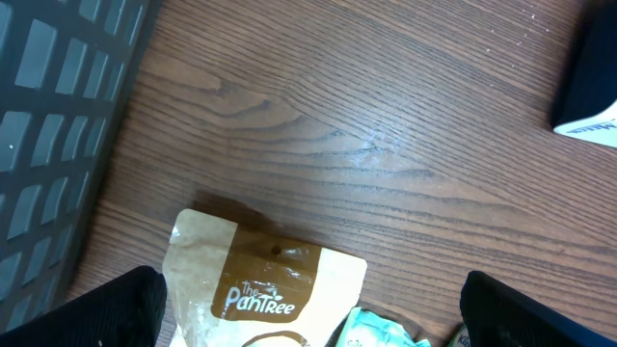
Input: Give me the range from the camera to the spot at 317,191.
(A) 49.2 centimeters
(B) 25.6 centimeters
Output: (B) 25.6 centimeters
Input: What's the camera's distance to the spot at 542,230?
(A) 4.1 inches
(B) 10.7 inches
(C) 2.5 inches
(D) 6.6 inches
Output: (B) 10.7 inches
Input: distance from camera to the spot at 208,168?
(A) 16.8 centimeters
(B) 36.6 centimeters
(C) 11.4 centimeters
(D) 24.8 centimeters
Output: (D) 24.8 centimeters
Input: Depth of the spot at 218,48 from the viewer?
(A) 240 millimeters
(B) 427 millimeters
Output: (A) 240 millimeters
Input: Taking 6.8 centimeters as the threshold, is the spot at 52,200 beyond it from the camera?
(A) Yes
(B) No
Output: (A) Yes
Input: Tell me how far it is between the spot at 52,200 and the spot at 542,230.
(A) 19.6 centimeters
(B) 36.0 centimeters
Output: (B) 36.0 centimeters
